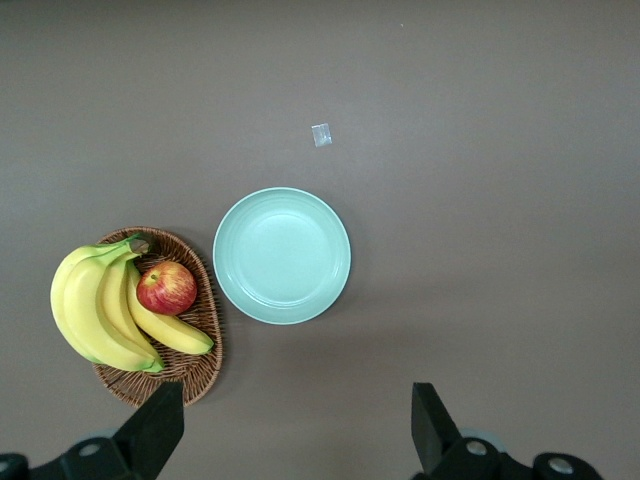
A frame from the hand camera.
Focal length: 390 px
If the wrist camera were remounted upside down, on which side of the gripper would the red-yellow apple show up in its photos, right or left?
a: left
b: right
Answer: b
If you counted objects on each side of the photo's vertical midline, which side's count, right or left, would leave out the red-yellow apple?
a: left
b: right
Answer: b
